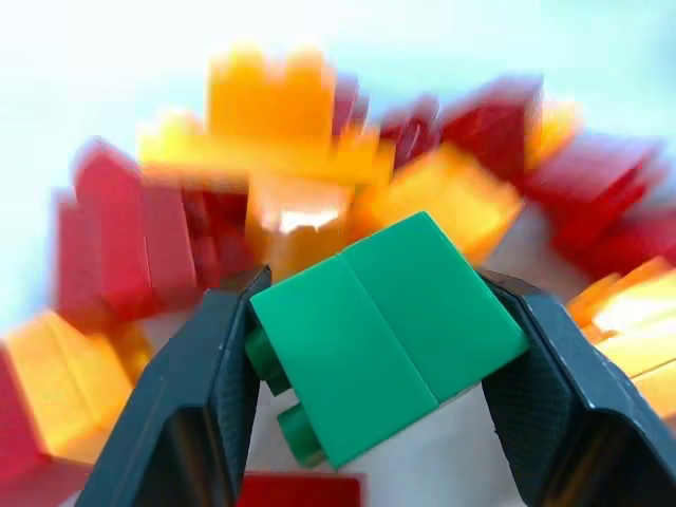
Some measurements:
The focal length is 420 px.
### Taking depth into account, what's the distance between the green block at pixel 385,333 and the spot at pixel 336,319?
About 0.9 cm.

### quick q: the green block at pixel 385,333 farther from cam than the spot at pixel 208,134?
No.

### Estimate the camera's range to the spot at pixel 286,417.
About 7.3 cm.

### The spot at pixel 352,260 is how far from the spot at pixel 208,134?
About 6.5 cm.

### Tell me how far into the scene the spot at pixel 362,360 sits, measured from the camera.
About 7.0 cm.

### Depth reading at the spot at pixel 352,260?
About 8.1 cm.

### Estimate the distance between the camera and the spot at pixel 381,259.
About 8.1 cm.

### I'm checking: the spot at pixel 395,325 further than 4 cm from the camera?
Yes.

